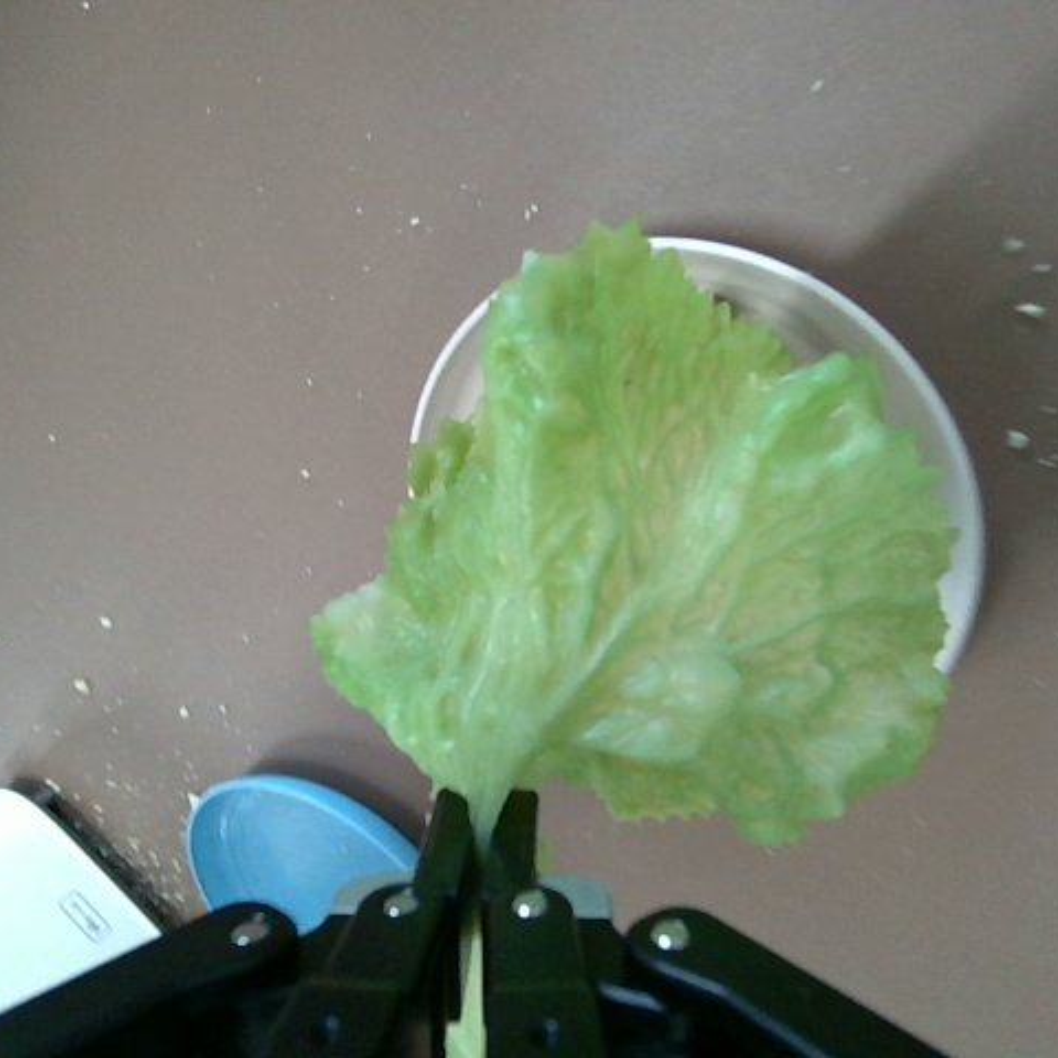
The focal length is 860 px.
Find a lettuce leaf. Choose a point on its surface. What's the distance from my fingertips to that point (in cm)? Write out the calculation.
Where the fingertips would meet: pixel (491, 843), depth ≈ 16.4 cm
Lettuce leaf: pixel (657, 589), depth ≈ 13.8 cm
Ahead = object depth - fingertip depth = 13.8 - 16.4 = -2.6 cm
Right of the fingertips ≈ 2.9 cm
Down from the fingertips ≈ -5.1 cm
Straight-line distance = sqrt(ahead^2 + right^2 + down^2) = sqrt((-2.6)^2 + 2.9^2 + (-5.1)^2) = 6.4 cm
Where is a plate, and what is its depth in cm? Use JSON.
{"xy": [285, 843], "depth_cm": 49.0}
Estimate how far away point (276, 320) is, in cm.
35.4
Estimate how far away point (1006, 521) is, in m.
0.266
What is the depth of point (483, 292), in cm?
31.0
